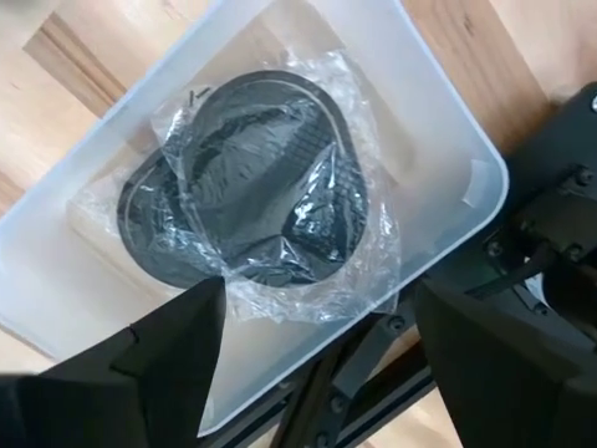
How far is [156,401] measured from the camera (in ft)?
0.208

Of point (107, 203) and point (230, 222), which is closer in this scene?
point (230, 222)

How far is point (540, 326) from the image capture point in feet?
0.766

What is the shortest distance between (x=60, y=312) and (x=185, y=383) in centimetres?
19.0

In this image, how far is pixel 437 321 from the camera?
0.094 metres

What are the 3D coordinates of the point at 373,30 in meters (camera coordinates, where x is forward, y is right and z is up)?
(0.196, 0.036, 0.092)

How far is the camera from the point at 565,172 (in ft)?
0.685

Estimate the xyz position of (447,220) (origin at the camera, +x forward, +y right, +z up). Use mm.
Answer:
(183, 66, 1)

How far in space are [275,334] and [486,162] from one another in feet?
0.499

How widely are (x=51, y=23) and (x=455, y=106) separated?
0.175 m

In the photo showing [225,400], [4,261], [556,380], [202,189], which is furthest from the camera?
[4,261]

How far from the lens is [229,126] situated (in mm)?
160

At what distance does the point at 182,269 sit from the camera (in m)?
0.181

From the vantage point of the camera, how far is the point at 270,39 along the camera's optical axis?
19.1cm

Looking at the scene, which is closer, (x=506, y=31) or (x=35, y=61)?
(x=35, y=61)

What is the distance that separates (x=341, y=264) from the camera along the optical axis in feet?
0.562

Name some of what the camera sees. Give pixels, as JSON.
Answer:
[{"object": "clear bin", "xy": [432, 138]}]

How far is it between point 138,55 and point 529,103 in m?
0.200
